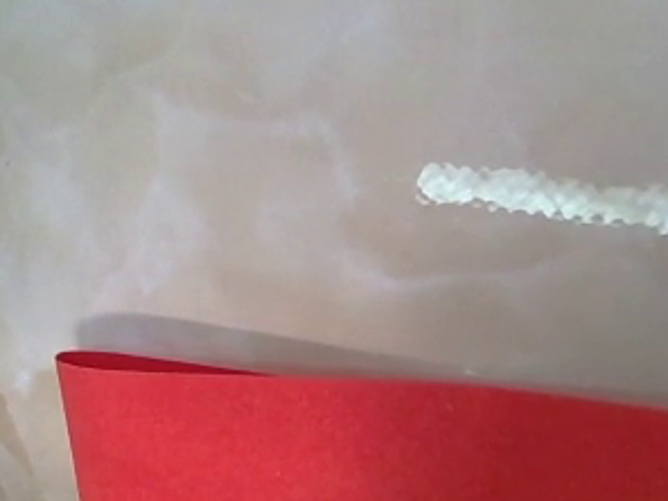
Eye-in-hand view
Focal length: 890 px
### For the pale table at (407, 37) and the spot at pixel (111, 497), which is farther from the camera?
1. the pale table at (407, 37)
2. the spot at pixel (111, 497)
2.

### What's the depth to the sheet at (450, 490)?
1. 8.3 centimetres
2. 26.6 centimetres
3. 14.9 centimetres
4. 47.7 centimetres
1.

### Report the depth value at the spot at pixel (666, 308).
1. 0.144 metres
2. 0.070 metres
2.

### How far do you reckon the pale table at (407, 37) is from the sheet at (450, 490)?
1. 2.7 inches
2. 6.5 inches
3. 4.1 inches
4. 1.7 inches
4.

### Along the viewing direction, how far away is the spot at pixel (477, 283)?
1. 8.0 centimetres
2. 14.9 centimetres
1.

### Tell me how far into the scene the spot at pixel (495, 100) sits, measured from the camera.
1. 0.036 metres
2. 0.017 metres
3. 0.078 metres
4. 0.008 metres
3.

